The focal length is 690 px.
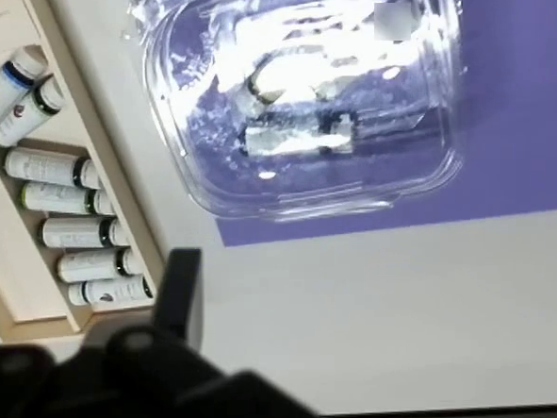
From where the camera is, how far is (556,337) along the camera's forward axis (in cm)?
53.9

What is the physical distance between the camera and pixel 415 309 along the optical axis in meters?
0.551

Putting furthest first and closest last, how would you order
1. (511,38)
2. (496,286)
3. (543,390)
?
(543,390) > (496,286) > (511,38)

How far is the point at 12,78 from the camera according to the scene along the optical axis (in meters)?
0.484

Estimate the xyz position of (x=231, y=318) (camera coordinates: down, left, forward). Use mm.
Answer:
(94, 41, 595)

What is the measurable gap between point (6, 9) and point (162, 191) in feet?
0.563

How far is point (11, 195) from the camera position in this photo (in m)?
0.543

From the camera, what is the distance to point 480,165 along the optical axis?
0.476m

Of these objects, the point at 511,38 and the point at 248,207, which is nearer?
the point at 511,38

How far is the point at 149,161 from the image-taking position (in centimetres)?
52.9

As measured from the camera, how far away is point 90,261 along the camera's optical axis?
1.842 feet

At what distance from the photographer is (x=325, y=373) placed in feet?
1.990

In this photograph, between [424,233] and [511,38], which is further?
[424,233]

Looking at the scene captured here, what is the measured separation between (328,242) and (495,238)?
122 millimetres

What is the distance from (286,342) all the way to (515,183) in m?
0.237

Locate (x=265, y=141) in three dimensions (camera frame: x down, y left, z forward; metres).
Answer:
(-0.047, 0.009, 0.475)

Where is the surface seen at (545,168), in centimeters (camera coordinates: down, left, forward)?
(-2.7, -17.9, 46.8)

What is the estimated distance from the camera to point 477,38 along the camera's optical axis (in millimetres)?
432

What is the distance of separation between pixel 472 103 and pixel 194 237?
239 mm

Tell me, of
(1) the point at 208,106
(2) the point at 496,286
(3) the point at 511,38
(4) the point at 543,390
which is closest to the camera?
(3) the point at 511,38

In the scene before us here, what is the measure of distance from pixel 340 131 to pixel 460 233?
0.404 feet

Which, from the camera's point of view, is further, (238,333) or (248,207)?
(238,333)

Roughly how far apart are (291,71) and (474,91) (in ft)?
0.391
